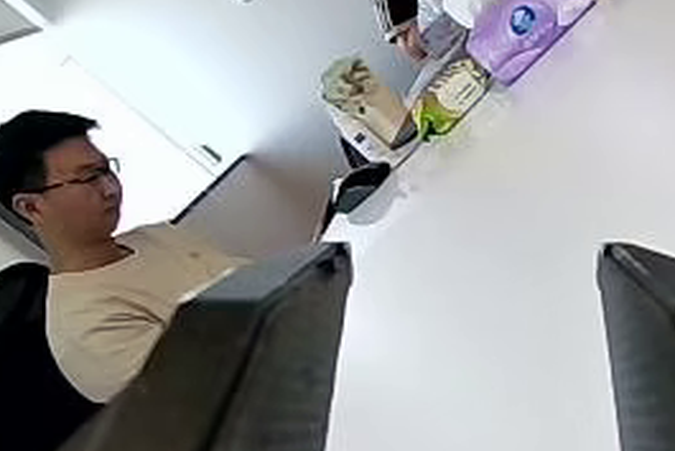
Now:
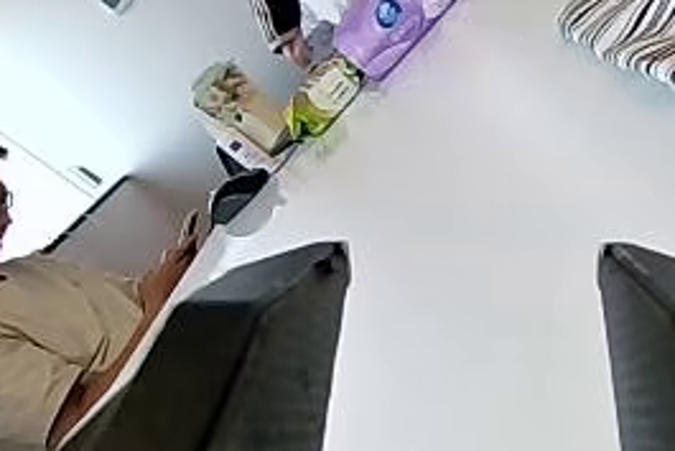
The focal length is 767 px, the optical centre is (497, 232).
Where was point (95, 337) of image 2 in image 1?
hidden
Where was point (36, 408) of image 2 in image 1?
hidden
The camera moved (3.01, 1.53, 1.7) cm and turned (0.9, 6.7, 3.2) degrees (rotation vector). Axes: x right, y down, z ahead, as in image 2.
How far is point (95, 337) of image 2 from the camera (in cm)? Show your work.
Same point in image 1: hidden, so can't triangulate
Depth ≈ 139.3 cm
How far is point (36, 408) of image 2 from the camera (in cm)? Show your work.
Same point in image 1: hidden, so can't triangulate
Depth ≈ 125.6 cm
